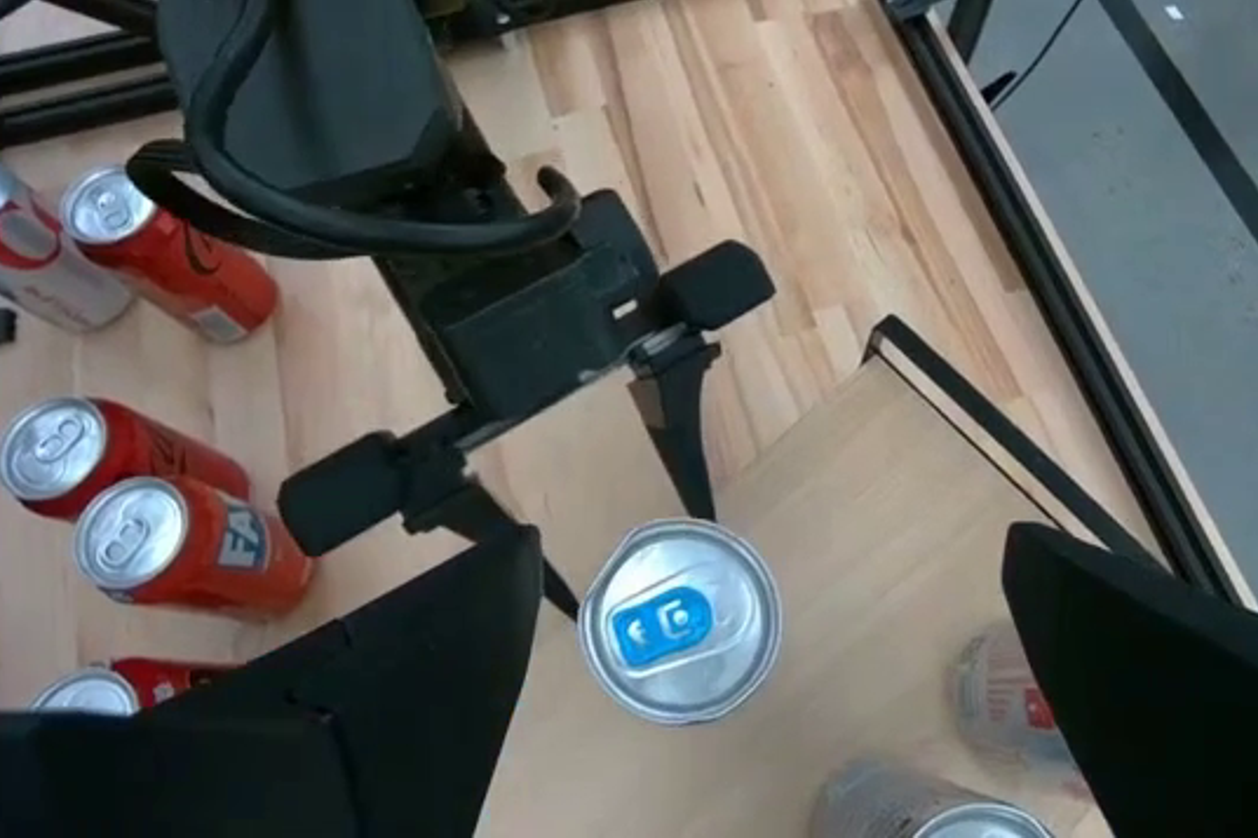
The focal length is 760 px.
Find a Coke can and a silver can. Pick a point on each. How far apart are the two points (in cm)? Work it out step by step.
Coke can: pixel (83, 442), depth ≈ 37.9 cm
Silver can: pixel (88, 688), depth ≈ 33.8 cm
Gap across the image ≈ 11.5 cm
Depth gap = 37.9 - 33.8 = 4.1 cm
Straight-line distance = sqrt(gap across the image^2 + depth gap^2) = sqrt(11.5^2 + 4.1^2) = 12.2 cm
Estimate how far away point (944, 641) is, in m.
0.320
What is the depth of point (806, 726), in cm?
30.9
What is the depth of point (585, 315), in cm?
21.7
